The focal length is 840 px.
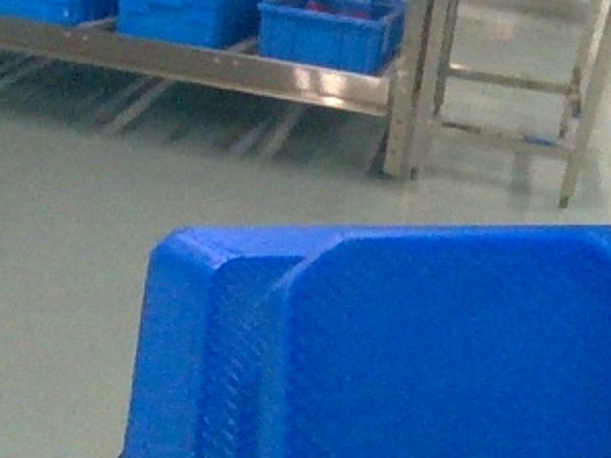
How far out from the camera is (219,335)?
0.066m

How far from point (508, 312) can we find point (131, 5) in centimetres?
251.6

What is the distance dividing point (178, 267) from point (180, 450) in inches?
0.58

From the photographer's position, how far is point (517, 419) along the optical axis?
0.063 metres

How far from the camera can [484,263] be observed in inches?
2.58

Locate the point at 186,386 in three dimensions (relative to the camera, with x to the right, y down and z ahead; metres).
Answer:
(-0.009, 0.013, 0.066)

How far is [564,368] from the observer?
64 mm

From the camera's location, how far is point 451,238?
0.066 metres

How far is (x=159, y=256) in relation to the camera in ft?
0.231

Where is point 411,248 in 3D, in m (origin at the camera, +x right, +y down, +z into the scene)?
(0.008, 0.002, 0.066)

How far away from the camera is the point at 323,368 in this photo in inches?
2.47

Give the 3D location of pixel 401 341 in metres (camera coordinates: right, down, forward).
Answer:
(0.007, 0.009, 0.064)

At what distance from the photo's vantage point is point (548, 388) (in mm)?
63

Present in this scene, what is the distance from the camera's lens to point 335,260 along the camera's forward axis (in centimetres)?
6.5

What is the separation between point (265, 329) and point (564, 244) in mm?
25

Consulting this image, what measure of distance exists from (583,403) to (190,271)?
0.032 m
